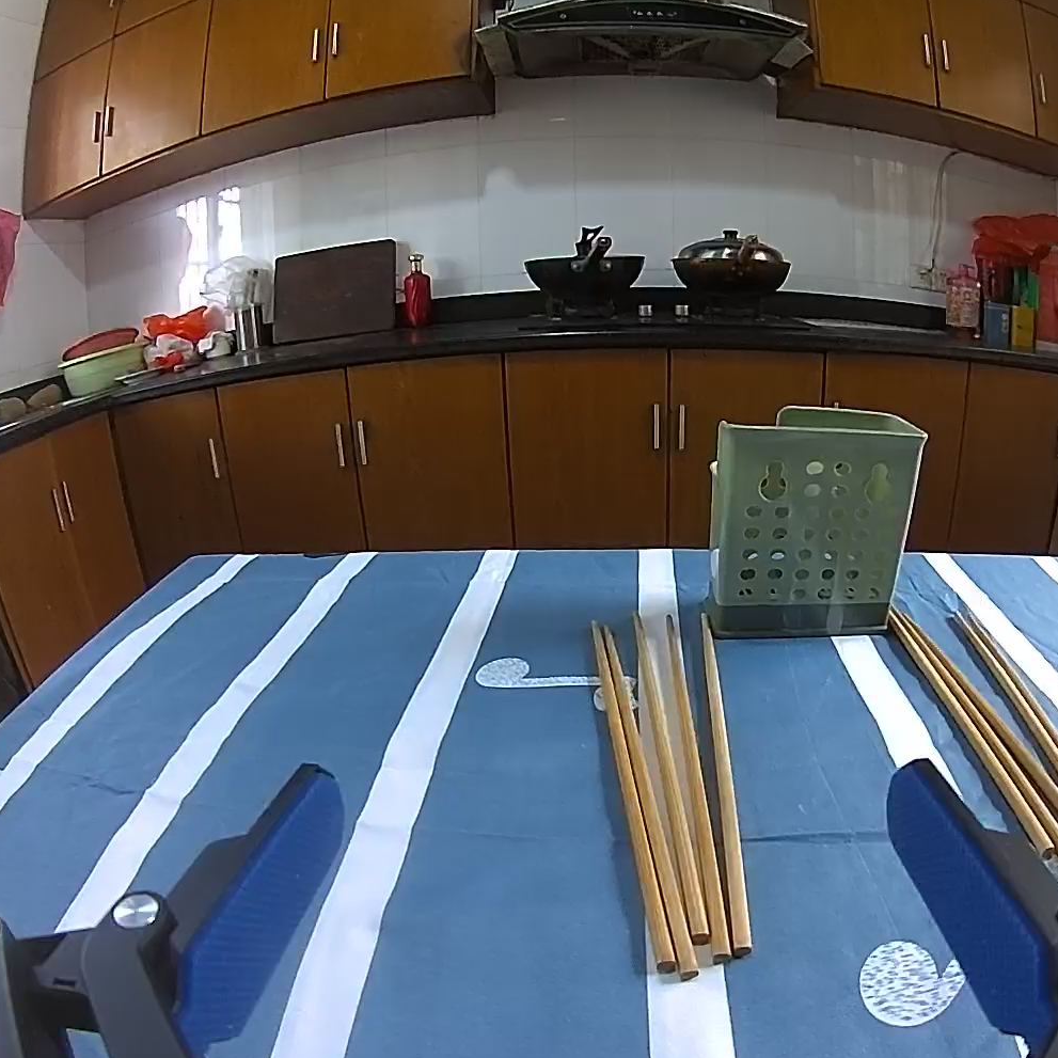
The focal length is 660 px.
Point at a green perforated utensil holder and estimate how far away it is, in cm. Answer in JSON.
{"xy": [814, 491], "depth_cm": 39.7}
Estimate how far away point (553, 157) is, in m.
1.720
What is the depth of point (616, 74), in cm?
158.9
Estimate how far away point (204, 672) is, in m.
0.392
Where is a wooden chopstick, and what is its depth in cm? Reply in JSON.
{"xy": [713, 680], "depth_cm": 38.7}
